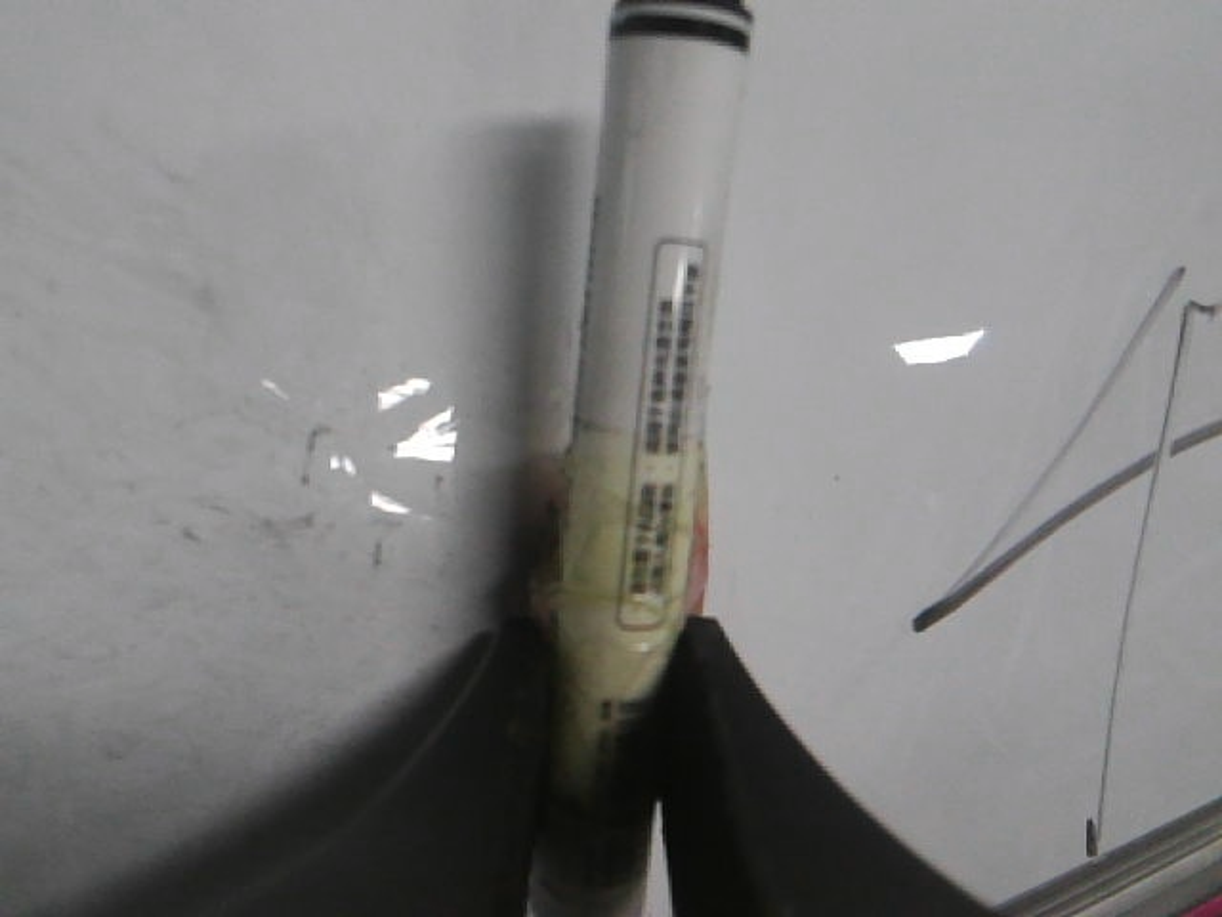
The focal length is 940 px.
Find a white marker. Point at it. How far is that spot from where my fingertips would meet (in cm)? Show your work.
Where the fingertips would meet: at (609, 688), depth ≈ 11.6 cm
White marker: at (676, 62), depth ≈ 8.5 cm
Ahead = object depth − fingertip depth = 8.5 − 11.6 = -3.1 cm
Right of the fingertips ≈ 0.6 cm
Down from the fingertips ≈ -6.5 cm
Total distance = √(ahead² + right² + down²) = √((-3.1)² + 0.6² + (-6.5)²) = 7.2 cm
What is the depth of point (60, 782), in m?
0.108
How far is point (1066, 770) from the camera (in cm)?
18.2
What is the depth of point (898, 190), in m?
0.149
